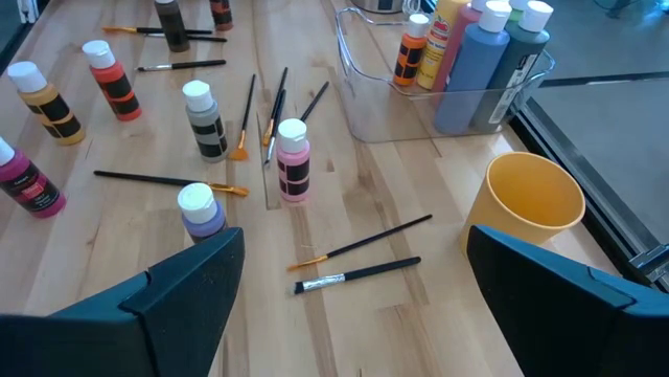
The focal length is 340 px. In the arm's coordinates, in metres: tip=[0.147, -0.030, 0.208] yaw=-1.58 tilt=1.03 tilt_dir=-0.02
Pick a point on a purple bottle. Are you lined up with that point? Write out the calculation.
Purple bottle: pixel (201, 209)
Spot straight below the gripper: (339, 373)
Error right in the picture ~ -0.110 m
Error up in the picture ~ 0.095 m
Picture right, in the arm's axes = (cos(yaw), sin(yaw)) = (cos(-1.58), sin(-1.58)) = (-0.009, -1.000)
Picture up, in the arm's axes = (-sin(yaw), cos(yaw)) = (1.000, -0.009)
Move = error right * picture right + error up * picture up = -0.110 * (-0.009, -1.000) + 0.095 * (1.000, -0.009) = (0.096, 0.109) m
Target = tip + move = (0.147, -0.030) + (0.096, 0.109) = (0.243, 0.079) m
Distance to move = sqrt(0.096**2 + 0.109**2) = 0.145 m
Lined up (within 0.02 m)? 0.145 >= 0.02, so no
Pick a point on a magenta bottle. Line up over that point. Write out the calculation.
Magenta bottle: pixel (19, 172)
Spot straight below the gripper: (339, 373)
Error right in the picture ~ -0.299 m
Error up in the picture ~ 0.150 m
Picture right, in the arm's axes = (cos(yaw), sin(yaw)) = (cos(-1.58), sin(-1.58)) = (-0.009, -1.000)
Picture up, in the arm's axes = (-sin(yaw), cos(yaw)) = (1.000, -0.009)
Move = error right * picture right + error up * picture up = -0.299 * (-0.009, -1.000) + 0.150 * (1.000, -0.009) = (0.153, 0.298) m
Target = tip + move = (0.147, -0.030) + (0.153, 0.298) = (0.300, 0.268) m
Distance to move = sqrt(0.153**2 + 0.298**2) = 0.335 m
Already lined up (within 0.02 m)? 0.335 >= 0.02, so no
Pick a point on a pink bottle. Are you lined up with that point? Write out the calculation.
Pink bottle: pixel (293, 158)
Spot straight below the gripper: (339, 373)
Error right in the picture ~ -0.047 m
Error up in the picture ~ 0.174 m
Picture right, in the arm's axes = (cos(yaw), sin(yaw)) = (cos(-1.58), sin(-1.58)) = (-0.009, -1.000)
Picture up, in the arm's axes = (-sin(yaw), cos(yaw)) = (1.000, -0.009)
Move = error right * picture right + error up * picture up = -0.047 * (-0.009, -1.000) + 0.174 * (1.000, -0.009) = (0.174, 0.045) m
Target = tip + move = (0.147, -0.030) + (0.174, 0.045) = (0.321, 0.015) m
Distance to move = sqrt(0.174**2 + 0.045**2) = 0.180 m
Lined up (within 0.02 m)? 0.180 >= 0.02, so no
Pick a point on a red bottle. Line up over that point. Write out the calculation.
Red bottle: pixel (110, 80)
Spot straight below the gripper: (339, 373)
Error right in the picture ~ -0.276 m
Error up in the picture ~ 0.297 m
Picture right, in the arm's axes = (cos(yaw), sin(yaw)) = (cos(-1.58), sin(-1.58)) = (-0.009, -1.000)
Picture up, in the arm's axes = (-sin(yaw), cos(yaw)) = (1.000, -0.009)
Move = error right * picture right + error up * picture up = -0.276 * (-0.009, -1.000) + 0.297 * (1.000, -0.009) = (0.299, 0.273) m
Target = tip + move = (0.147, -0.030) + (0.299, 0.273) = (0.446, 0.243) m
Distance to move = sqrt(0.299**2 + 0.273**2) = 0.405 m
Already lined up (within 0.02 m)? 0.405 >= 0.02, so no
